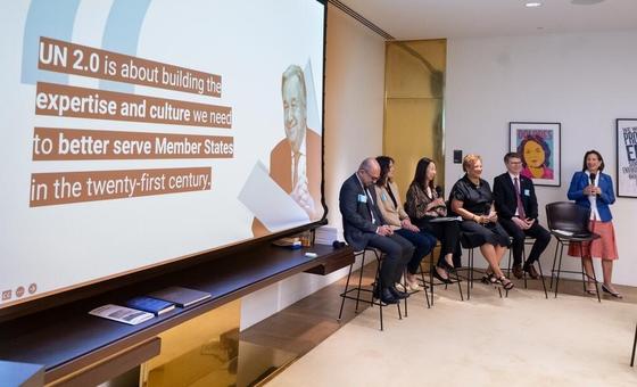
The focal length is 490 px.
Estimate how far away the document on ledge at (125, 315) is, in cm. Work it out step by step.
Edges: (88, 312), (154, 316)
Actual size: about 26.3 cm
Apparent size = sqrt((154 - 88)^2 + (316 - 312)^2) = 66 px
Distance = focal length * actual size / apparent size = 490 * 26.3 / 66 = 195.3 cm
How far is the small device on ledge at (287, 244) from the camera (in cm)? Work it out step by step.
Edges: (272, 244), (302, 242)
Actual size: about 21.3 cm
Apparent size = sqrt((302 - 272)^2 + (244 - 242)^2) = 30 px
Distance = focal length * actual size / apparent size = 490 * 21.3 / 30 = 347.9 cm
